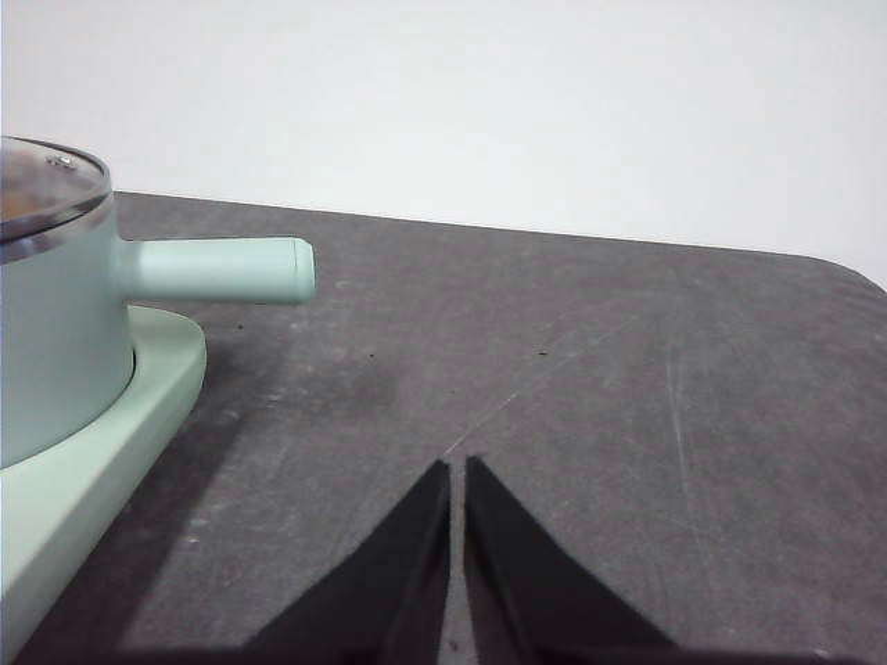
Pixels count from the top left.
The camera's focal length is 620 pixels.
If something struck the handle on its left as seen in the photo, would the handle move toward the middle or the edge of the frame?

The middle.

If the camera panned right, would the handle's distance from the centre of the view grow?

Yes.

Panning which way, left or right, would carry the pot at 69,280 out of view before it ever reaches the centre?

Right.

Starting at the middle of the photo, does the path to the pot at 69,280 head towards or away from the left border?

Towards.

